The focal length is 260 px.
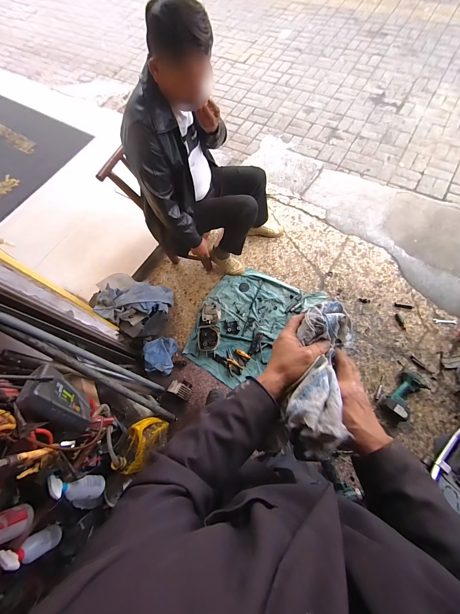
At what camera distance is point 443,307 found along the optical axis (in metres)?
1.587

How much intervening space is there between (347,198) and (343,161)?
56.0 centimetres

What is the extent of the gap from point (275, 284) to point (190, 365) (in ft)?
2.385

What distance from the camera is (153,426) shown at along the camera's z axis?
47.94 inches

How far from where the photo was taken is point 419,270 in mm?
1670

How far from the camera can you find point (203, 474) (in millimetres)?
326

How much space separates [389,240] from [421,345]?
72.9cm

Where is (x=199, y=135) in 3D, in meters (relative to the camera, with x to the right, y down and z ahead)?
(-0.134, -0.744, 1.113)

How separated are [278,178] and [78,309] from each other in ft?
5.782

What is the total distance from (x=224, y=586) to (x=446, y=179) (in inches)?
115.77

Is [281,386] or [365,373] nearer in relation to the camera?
[281,386]

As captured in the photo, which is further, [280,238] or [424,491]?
[280,238]

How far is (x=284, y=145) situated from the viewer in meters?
2.356

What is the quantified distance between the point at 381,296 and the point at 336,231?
20.74 inches

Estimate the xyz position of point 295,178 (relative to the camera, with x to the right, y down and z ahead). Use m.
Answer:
(0.529, -1.027, 2.059)

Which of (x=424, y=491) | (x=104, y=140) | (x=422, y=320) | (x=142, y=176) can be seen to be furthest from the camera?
(x=104, y=140)

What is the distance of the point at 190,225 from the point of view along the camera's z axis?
1228mm

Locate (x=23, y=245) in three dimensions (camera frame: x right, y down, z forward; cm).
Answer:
(-140.6, -41.8, 174.6)

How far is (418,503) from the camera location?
30.7cm

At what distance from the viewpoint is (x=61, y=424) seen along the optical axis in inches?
26.08

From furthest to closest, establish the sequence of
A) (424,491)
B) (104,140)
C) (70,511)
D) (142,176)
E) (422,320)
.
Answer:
1. (104,140)
2. (422,320)
3. (70,511)
4. (142,176)
5. (424,491)

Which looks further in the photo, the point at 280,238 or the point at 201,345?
the point at 280,238

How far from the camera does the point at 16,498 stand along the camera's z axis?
0.853 m
